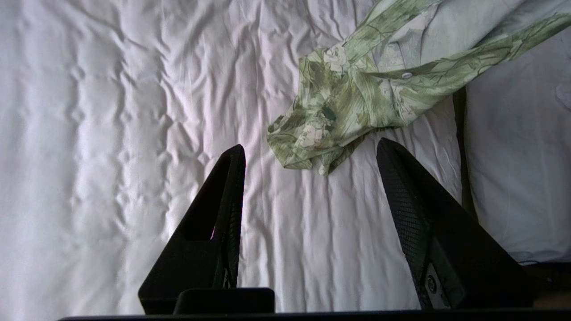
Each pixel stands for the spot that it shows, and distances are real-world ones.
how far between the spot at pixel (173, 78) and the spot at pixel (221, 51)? 10.4 cm
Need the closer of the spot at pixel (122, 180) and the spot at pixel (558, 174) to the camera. the spot at pixel (122, 180)
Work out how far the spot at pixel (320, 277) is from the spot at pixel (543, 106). 108.4 cm
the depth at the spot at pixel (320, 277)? 56.8 cm
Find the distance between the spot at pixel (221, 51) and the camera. 54.3 cm
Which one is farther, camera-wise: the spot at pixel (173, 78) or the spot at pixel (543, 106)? the spot at pixel (543, 106)
